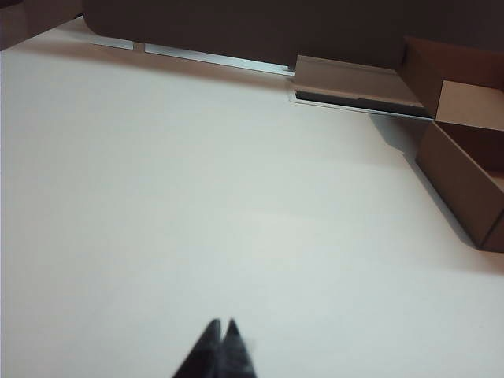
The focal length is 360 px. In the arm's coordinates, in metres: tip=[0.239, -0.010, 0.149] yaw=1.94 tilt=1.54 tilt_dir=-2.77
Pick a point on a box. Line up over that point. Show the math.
Box: at (465, 185)
Spot straight below the gripper: below the image
Gap right in the image ≈ 0.249 m
Gap up in the image ≈ 0.286 m
Image right, in the arm's axes = (cos(yaw), sin(yaw)) = (cos(1.94), sin(1.94)) = (-0.361, 0.933)
Image up, in the arm's axes = (-sin(yaw), cos(yaw)) = (-0.933, -0.361)
Move = gap right × image right + gap up × image up = 0.249 × (-0.361, 0.933) + 0.286 × (-0.933, -0.361) = (-0.357, 0.129) m
Goal = tip + move = (0.239, -0.010) + (-0.357, 0.129) = (-0.118, 0.119) m
Distance to move = √((-0.357)² + 0.129²) = 0.380 m
Already lined up (within 0.02 m)? 0.380 ≥ 0.02, so no
